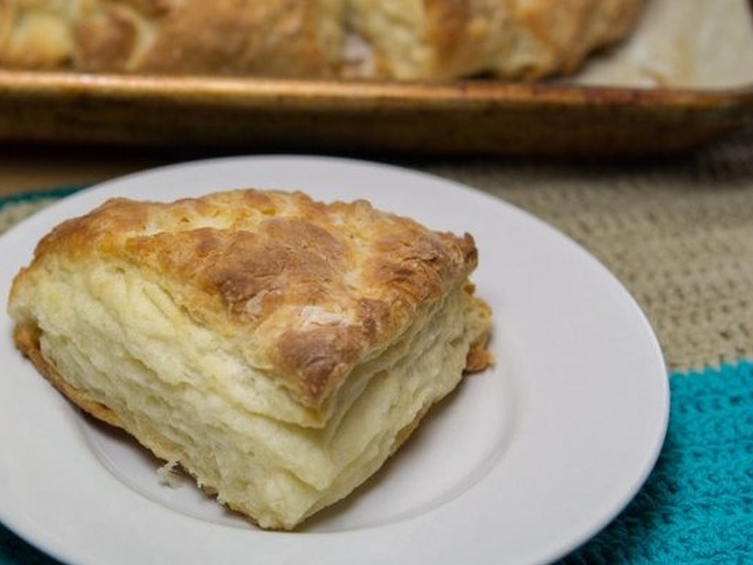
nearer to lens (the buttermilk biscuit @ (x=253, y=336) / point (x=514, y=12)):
the buttermilk biscuit @ (x=253, y=336)
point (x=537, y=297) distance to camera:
46.4 cm
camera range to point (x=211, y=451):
40.9 cm
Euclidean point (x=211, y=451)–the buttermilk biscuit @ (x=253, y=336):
3.0 cm
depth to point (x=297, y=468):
39.1 cm
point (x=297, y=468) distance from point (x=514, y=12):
24.4 cm
